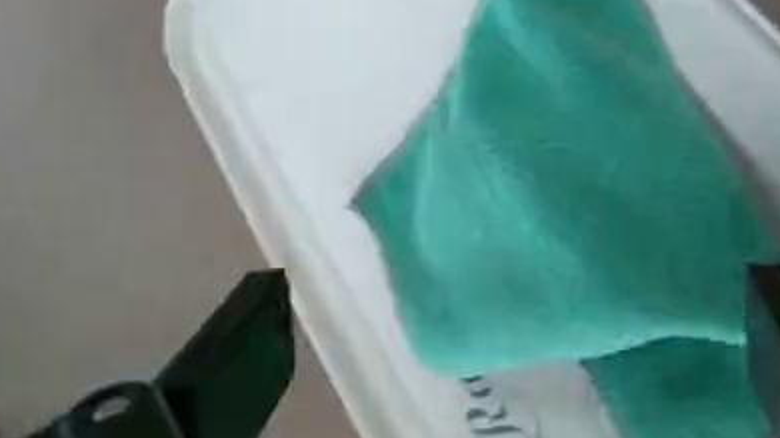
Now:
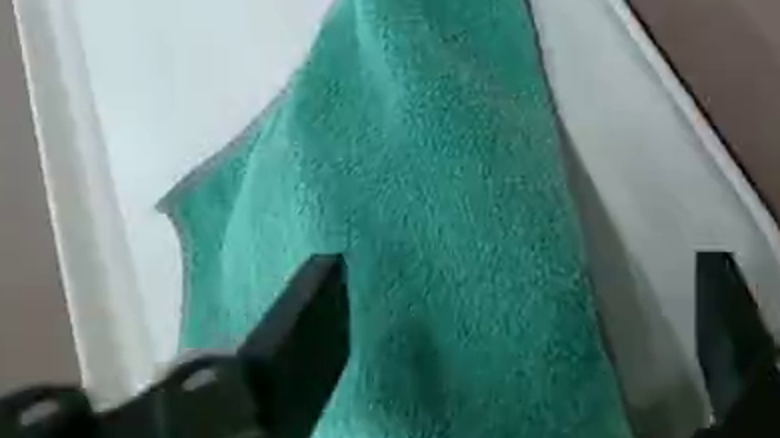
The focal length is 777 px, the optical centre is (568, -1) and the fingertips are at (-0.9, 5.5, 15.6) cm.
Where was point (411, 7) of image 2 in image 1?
[550, 6]
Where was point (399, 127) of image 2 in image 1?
[568, 98]
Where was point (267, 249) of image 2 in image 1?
[471, 214]
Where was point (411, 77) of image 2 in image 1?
[569, 59]
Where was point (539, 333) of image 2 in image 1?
[716, 224]
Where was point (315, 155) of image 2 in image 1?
[498, 133]
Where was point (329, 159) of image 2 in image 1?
[513, 133]
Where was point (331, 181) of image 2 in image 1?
[521, 148]
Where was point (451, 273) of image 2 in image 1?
[636, 197]
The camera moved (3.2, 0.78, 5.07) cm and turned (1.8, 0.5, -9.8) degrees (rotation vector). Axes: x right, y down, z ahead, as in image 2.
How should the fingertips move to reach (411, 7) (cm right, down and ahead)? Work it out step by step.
In image 1: (550, 6)
Lens distortion: small
With the camera's turn undone = (550, 6) rotated by (-1.8, -0.5, 9.8) degrees = (540, 27)
Parallax in x = 540 - 411 = 129 px
Pixels from centre = 540 - 568 = -28 px
Depth = (focal length * move right - pixels from centre * move ahead) / parallax = (777 * 3.2 - (-28) * 5.07) / 129 = (2486.4 - (-141.96)) / 129 = 2628.36 / 129 = 20.4 cm
Right of the camera = (x - centre x) * depth / focal length = (411 - 568) * 20.4 / 777 = -4.1 cm
Down from the camera = (y - centre y) * depth / focal length = (7 - (-1)) * 20.4 / 777 = 0.2 cm
From the fingertips = (right, down, depth) - fingertips = (-4.1, 0.2, 20.4) - (-0.9, 5.5, 15.6) = (-3.2, -5.3, 4.8) cm
Would the fingertips close on that exact spot? no
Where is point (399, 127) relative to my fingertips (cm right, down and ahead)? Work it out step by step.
In image 1: (568, 98)
Lens distortion: small
With the camera's turn undone = (568, 98) rotated by (-1.8, -0.5, 9.8) degrees = (542, 121)
Parallax in x = 542 - 399 = 143 px
Pixels from centre = 542 - 568 = -26 px
Depth = (focal length * move right - pixels from centre * move ahead) / parallax = (777 * 3.2 - (-26) * 5.07) / 143 = (2486.4 - (-131.82)) / 143 = 2618.22 / 143 = 18.3 cm
Right of the camera = (x - centre x) * depth / focal length = (399 - 568) * 18.3 / 777 = -4.0 cm
Down from the camera = (y - centre y) * depth / focal length = (127 - (-1)) * 18.3 / 777 = 3.0 cm
From the fingertips = (right, down, depth) - fingertips = (-4.0, 3.0, 18.3) - (-0.9, 5.5, 15.6) = (-3.1, -2.5, 2.7) cm
Would the fingertips close on that exact spot? no
